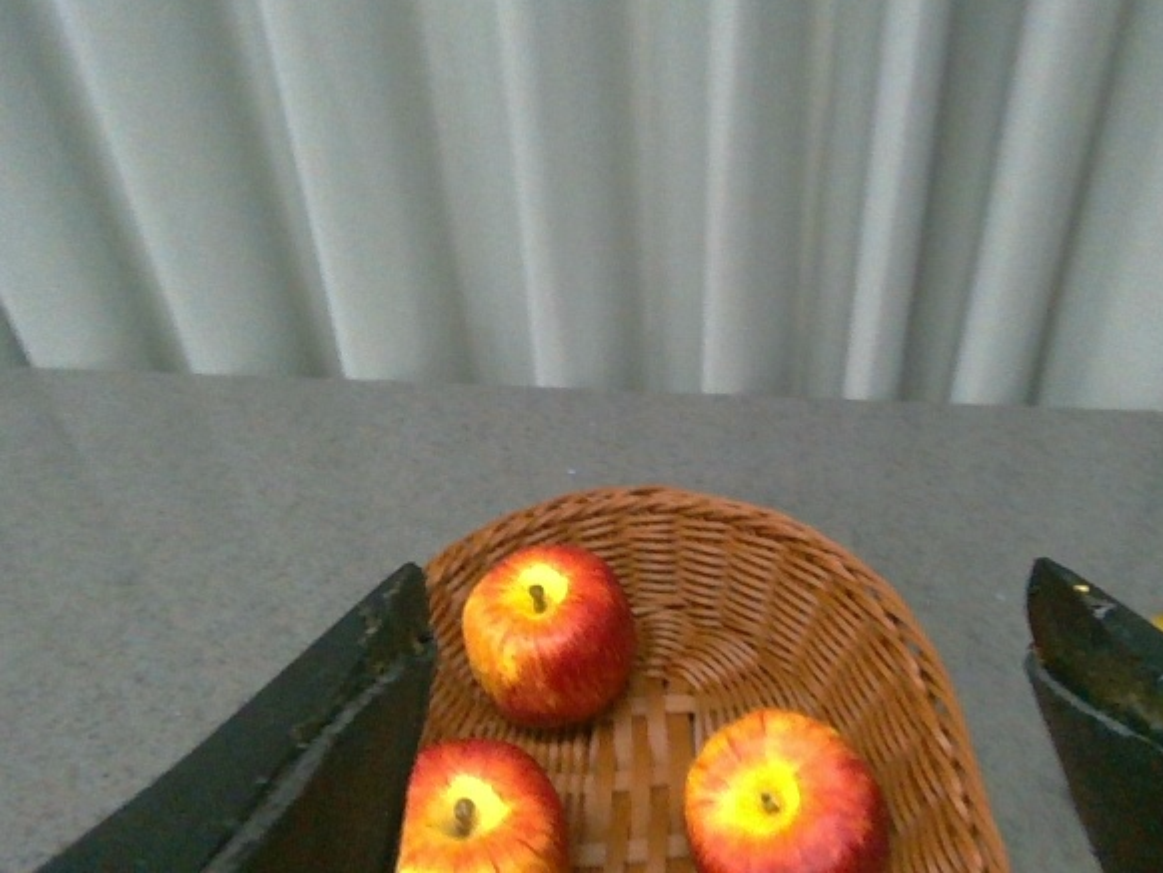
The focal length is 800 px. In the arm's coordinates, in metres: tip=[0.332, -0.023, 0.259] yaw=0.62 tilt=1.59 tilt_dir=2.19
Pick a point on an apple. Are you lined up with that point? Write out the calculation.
Apple: pixel (780, 794)
Going straight down, the gripper lands: below the picture
Gap right in the picture ≈ 0.035 m
Gap up in the picture ≈ 0.085 m
Picture right, in the arm's axes = (cos(yaw), sin(yaw)) = (cos(0.62), sin(0.62)) = (0.814, 0.581)
Picture up, in the arm's axes = (-sin(yaw), cos(yaw)) = (-0.581, 0.814)
Move = gap right × picture right + gap up × picture up = 0.035 × (0.814, 0.581) + 0.085 × (-0.581, 0.814) = (-0.021, 0.090) m
Goal = tip + move = (0.332, -0.023) + (-0.021, 0.090) = (0.311, 0.067) m
Distance to move = √((-0.021)² + 0.090²) = 0.092 m
Lined up (within 0.02 m)? 0.092 ≥ 0.02, so no
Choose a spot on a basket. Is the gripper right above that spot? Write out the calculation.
Basket: pixel (756, 614)
Going straight down, the gripper lands: below the picture
Gap right in the picture ≈ 0.044 m
Gap up in the picture ≈ 0.206 m
Picture right, in the arm's axes = (cos(yaw), sin(yaw)) = (cos(0.62), sin(0.62)) = (0.814, 0.581)
Picture up, in the arm's axes = (-sin(yaw), cos(yaw)) = (-0.581, 0.814)
Move = gap right × picture right + gap up × picture up = 0.044 × (0.814, 0.581) + 0.206 × (-0.581, 0.814) = (-0.084, 0.193) m
Goal = tip + move = (0.332, -0.023) + (-0.084, 0.193) = (0.248, 0.170) m
Distance to move = √((-0.084)² + 0.193²) = 0.210 m
Lined up (within 0.02 m)? 0.210 ≥ 0.02, so no
